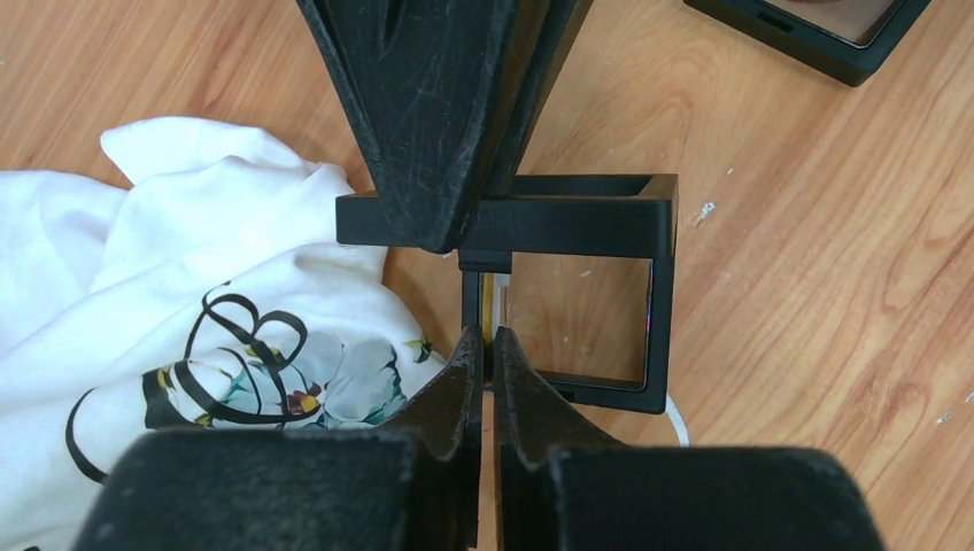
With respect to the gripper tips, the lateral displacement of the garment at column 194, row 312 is 0.100 m left.
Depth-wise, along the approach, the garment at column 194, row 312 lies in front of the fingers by 0.015 m.
